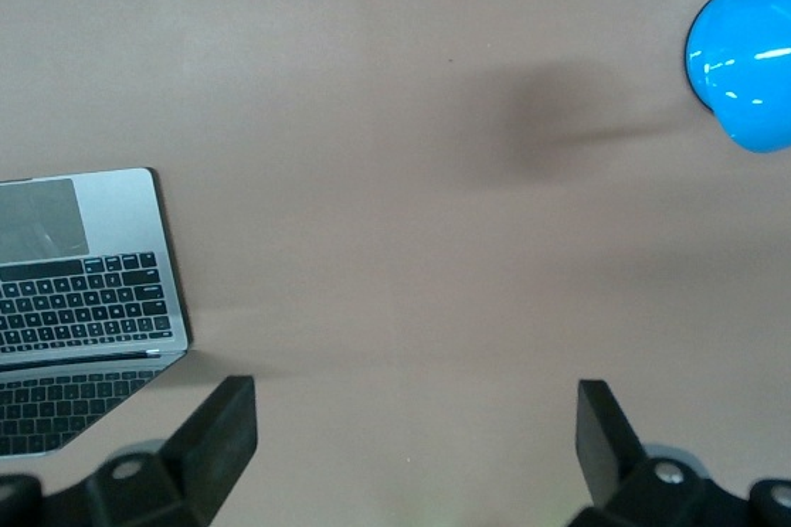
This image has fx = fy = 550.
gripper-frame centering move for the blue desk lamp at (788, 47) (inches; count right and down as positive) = [8.1, -4.9]
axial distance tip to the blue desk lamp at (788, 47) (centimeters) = 16.8
